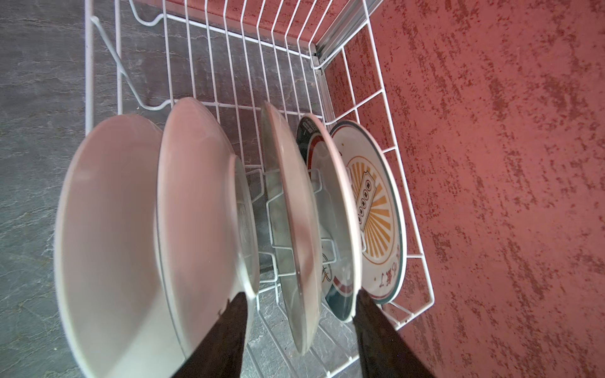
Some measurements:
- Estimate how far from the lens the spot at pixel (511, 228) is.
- 26.0 centimeters.
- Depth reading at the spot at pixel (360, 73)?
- 42.5 centimeters.
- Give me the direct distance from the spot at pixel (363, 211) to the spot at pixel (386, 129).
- 19.2 centimeters.
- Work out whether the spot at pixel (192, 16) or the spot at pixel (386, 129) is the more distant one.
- The spot at pixel (386, 129).
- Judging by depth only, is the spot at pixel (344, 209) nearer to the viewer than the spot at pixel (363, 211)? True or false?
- True.
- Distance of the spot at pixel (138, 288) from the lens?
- 11.0 centimeters.
